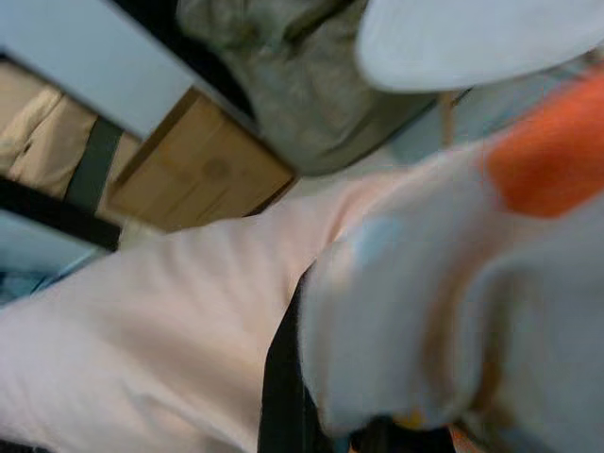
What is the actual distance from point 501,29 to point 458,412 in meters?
0.627

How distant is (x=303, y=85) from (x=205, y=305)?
911 mm

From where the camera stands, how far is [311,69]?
0.939 meters

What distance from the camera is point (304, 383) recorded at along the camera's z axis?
0.205 feet

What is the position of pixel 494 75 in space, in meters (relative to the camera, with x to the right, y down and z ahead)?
(0.267, -0.203, 0.528)

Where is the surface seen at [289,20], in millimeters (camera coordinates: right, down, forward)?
(-30, -453, 858)

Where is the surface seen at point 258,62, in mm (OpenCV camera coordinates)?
(-114, -409, 982)

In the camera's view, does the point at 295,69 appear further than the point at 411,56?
Yes

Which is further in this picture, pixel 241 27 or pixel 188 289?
pixel 241 27

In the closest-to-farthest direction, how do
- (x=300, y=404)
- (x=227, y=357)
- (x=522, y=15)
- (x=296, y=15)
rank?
(x=300, y=404) < (x=227, y=357) < (x=522, y=15) < (x=296, y=15)

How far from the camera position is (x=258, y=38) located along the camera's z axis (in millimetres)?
941

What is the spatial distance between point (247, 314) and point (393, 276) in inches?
1.99

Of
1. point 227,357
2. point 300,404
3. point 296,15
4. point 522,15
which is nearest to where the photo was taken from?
point 300,404

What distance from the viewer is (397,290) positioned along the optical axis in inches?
2.79

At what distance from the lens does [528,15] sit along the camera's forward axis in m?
0.524

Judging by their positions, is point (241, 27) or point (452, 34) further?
point (241, 27)

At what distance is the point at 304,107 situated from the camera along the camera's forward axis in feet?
3.182

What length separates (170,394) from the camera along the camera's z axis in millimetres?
102

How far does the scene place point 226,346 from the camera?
0.105m

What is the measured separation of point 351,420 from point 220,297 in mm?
60

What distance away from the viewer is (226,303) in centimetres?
11.1

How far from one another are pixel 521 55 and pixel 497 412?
592mm
